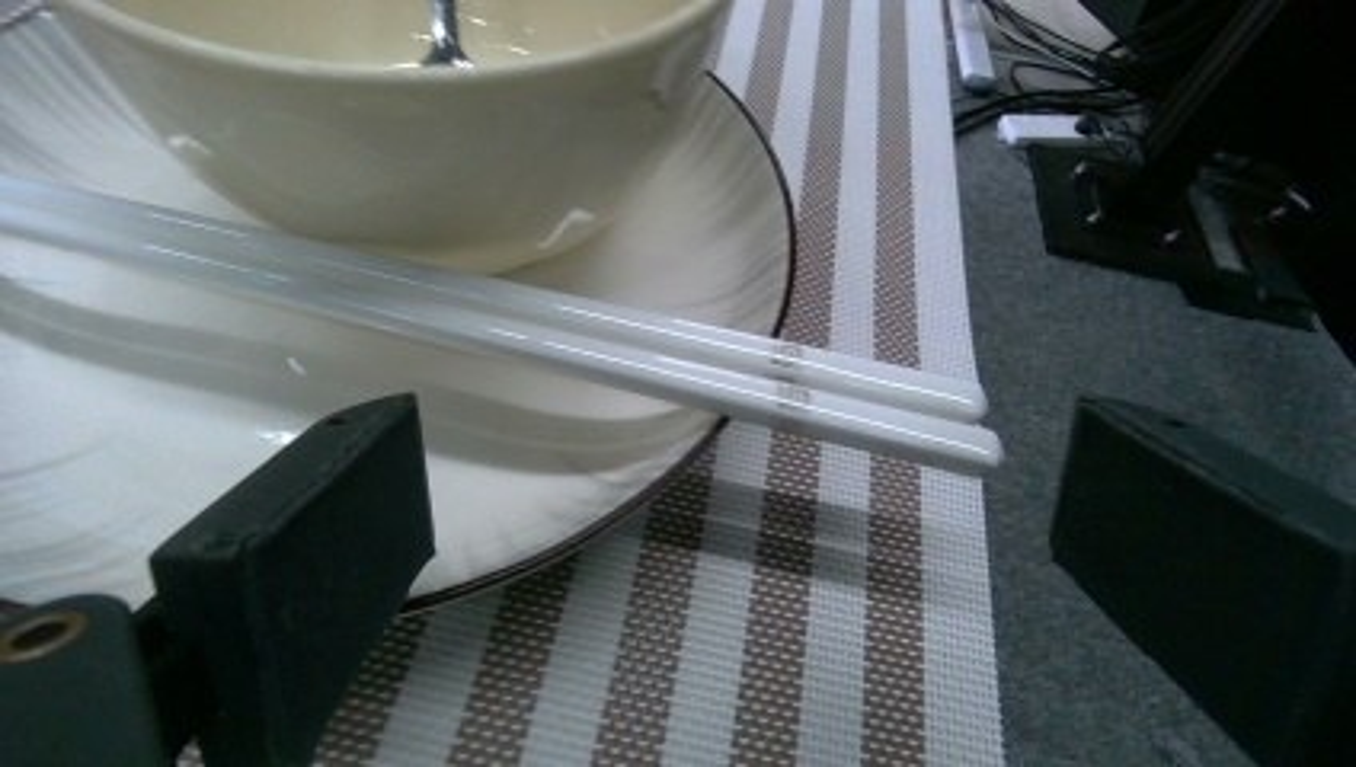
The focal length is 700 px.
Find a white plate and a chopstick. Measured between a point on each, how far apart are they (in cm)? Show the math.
White plate: at (167, 378), depth ≈ 13.5 cm
Chopstick: at (897, 410), depth ≈ 11.8 cm
Gap across the image ≈ 13.7 cm
Depth gap = 13.5 − 11.8 = 1.7 cm
Total distance = √(gap across the image² + depth gap²) = √(13.7² + 1.7²) = 13.8 cm
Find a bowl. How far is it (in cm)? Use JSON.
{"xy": [455, 167], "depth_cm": 10.6}
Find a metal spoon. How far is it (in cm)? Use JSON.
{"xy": [446, 39], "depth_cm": 15.7}
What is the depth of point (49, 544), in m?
0.10
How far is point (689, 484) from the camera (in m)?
0.14
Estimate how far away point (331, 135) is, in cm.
9.8
